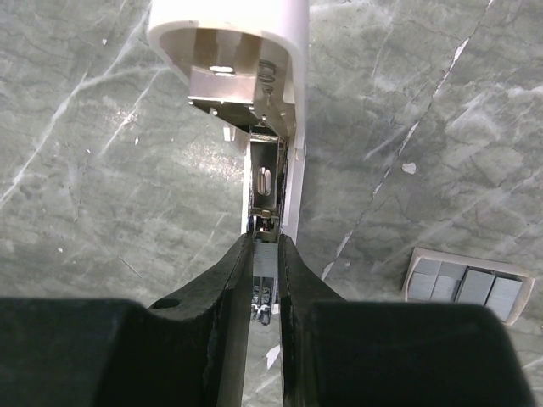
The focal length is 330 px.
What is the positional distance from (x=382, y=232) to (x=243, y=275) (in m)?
0.10

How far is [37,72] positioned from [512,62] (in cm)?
23.2

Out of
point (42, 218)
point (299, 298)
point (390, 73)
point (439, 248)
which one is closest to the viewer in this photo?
point (299, 298)

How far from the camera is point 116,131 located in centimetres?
17.8

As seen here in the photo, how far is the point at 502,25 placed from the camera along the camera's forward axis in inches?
5.69

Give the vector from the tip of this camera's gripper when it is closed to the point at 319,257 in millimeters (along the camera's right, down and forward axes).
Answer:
(29, 12, 38)

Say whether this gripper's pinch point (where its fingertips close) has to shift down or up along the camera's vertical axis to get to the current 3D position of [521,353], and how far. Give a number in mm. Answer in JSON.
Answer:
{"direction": "down", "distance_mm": 69}

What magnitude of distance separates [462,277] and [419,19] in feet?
0.42

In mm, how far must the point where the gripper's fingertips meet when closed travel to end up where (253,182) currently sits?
29

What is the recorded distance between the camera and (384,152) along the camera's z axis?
6.53 inches

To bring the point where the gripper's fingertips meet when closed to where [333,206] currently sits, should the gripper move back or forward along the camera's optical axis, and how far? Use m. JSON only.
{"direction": "forward", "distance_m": 0.028}

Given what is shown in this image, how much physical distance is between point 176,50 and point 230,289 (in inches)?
2.24

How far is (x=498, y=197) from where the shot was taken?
6.55 inches

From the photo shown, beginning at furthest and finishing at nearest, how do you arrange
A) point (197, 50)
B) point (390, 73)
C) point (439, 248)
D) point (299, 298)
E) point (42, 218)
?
point (42, 218), point (439, 248), point (390, 73), point (299, 298), point (197, 50)

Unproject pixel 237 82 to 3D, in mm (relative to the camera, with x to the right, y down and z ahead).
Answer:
(-7, -22, 61)

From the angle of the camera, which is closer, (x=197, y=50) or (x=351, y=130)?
(x=197, y=50)

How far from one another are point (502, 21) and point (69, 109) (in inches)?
8.43

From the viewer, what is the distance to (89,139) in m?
0.18

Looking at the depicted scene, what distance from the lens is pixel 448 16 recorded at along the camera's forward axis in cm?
14.6

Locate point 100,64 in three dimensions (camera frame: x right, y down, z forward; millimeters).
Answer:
(-90, -70, 168)

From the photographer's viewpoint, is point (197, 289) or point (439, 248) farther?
point (439, 248)

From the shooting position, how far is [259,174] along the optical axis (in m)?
0.13

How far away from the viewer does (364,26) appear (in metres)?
0.15

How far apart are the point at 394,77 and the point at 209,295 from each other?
130 millimetres

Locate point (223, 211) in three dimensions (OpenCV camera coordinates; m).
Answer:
(-0.030, 0.005, 0.185)

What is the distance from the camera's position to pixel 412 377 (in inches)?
1.16
